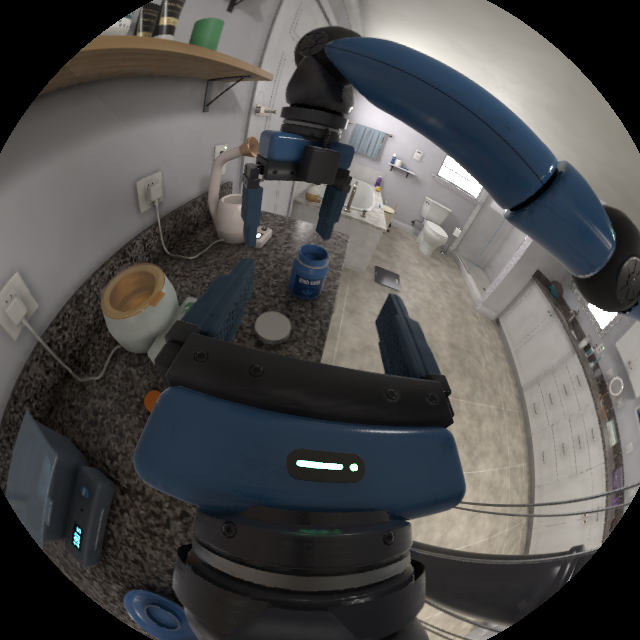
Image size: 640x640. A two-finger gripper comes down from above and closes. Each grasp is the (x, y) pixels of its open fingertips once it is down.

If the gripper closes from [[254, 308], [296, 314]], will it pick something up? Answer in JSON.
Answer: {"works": false, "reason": "misses"}

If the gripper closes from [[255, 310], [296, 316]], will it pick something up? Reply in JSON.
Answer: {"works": false, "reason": "slips"}

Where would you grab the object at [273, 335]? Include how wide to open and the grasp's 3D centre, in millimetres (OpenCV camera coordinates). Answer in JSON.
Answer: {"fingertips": [[250, 326], [295, 332]], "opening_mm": 90, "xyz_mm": [-92, 19, 423]}

